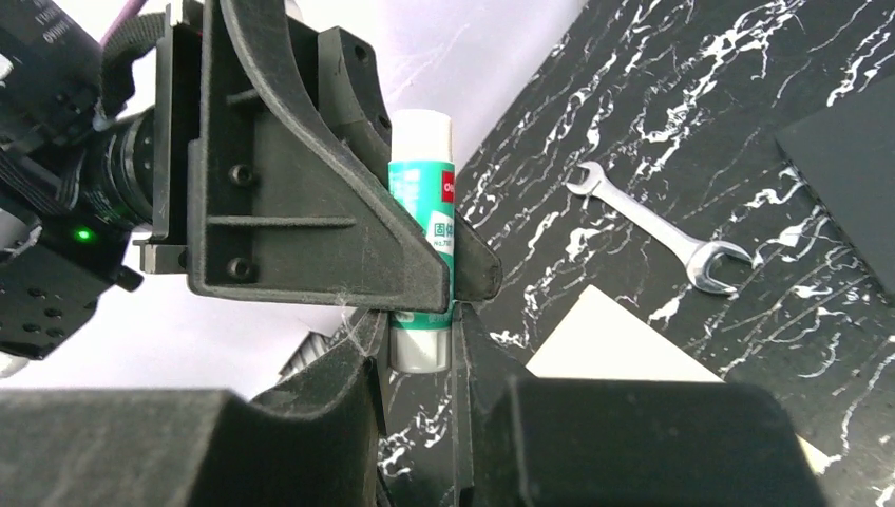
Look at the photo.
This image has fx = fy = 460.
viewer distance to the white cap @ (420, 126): 12.8 centimeters.
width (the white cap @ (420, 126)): 1.7 centimeters.
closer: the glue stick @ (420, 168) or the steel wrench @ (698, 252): The glue stick.
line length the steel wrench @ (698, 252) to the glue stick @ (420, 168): 35.2 centimeters.
